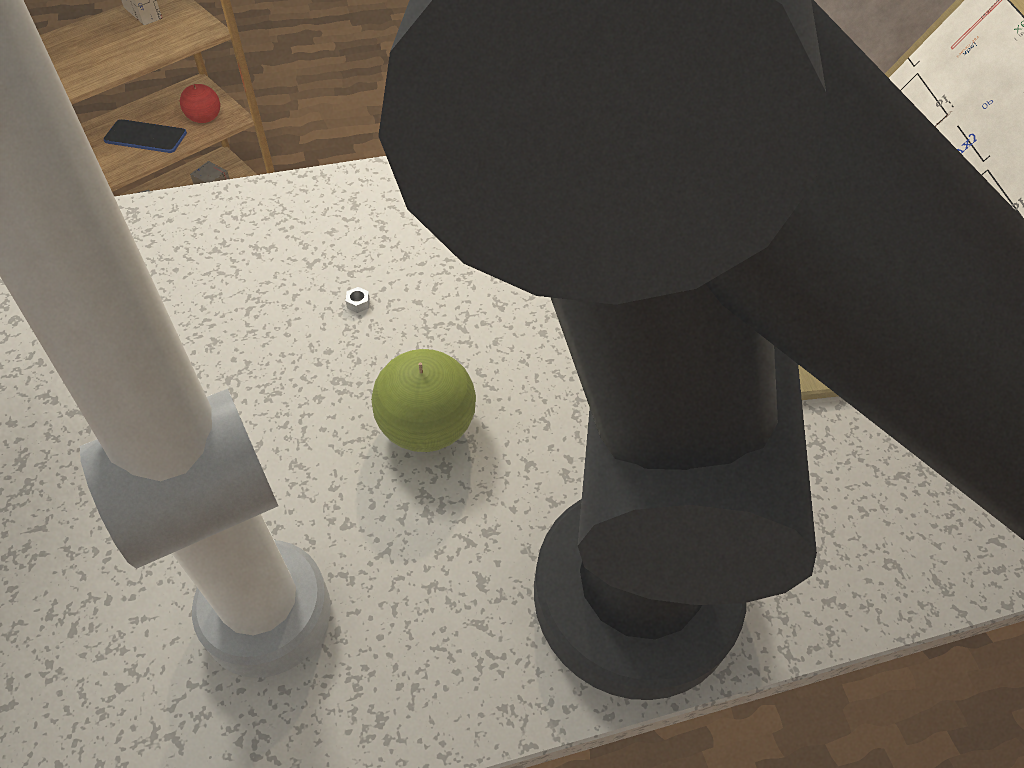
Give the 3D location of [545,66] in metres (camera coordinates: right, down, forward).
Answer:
(0.008, -0.072, 0.183)

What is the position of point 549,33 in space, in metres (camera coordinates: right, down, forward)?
(0.008, -0.076, 0.177)

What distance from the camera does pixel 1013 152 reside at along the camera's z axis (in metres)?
0.686

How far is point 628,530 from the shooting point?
0.363 m

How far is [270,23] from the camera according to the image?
2.355 meters

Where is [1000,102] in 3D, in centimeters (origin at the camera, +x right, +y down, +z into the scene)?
(42.3, -24.4, 70.4)

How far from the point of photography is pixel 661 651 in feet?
1.699

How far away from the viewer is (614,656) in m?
0.515

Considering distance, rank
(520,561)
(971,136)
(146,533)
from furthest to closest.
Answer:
1. (971,136)
2. (520,561)
3. (146,533)

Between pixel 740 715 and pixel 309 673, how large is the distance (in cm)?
94.6

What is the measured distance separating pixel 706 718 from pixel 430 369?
3.068 feet

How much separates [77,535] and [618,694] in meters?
0.399

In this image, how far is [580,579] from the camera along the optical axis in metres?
0.544

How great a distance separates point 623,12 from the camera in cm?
17.1

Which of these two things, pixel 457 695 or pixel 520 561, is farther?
pixel 520 561

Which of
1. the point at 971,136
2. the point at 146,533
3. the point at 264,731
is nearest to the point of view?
the point at 146,533

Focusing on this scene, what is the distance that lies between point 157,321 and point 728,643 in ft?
1.285

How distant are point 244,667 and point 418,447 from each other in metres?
0.188

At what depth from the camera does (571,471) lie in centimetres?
63.2

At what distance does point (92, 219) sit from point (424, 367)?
1.026 ft

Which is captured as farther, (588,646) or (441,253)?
(441,253)

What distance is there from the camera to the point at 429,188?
217 mm

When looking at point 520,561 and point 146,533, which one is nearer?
point 146,533
